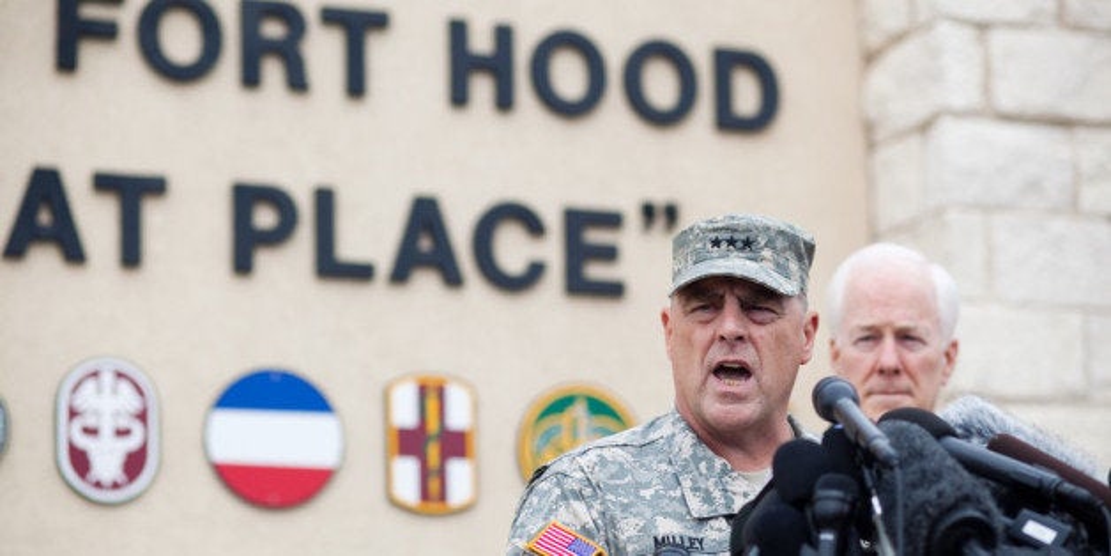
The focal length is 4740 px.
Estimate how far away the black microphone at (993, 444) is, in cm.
721.1
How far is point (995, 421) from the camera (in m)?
8.383
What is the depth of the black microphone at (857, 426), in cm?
688.7
